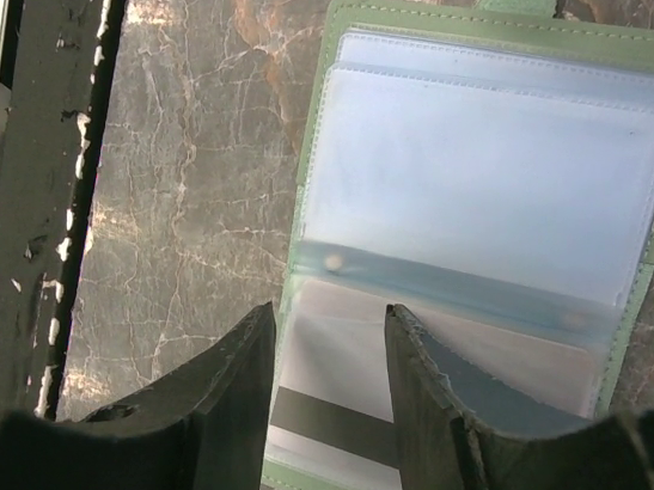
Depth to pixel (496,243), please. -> Around 14.2 cm.
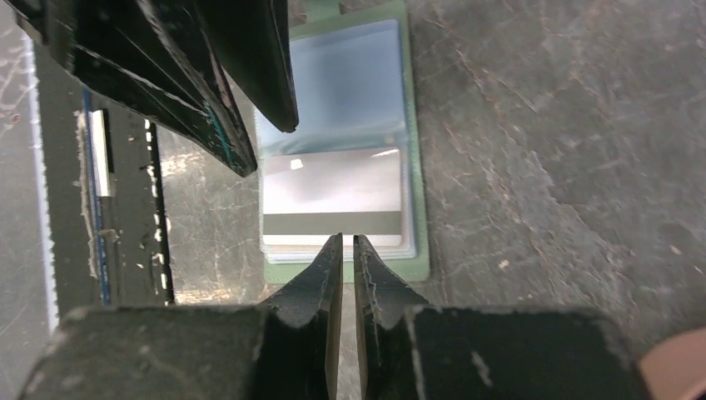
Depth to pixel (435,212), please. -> Around 20.2 cm.
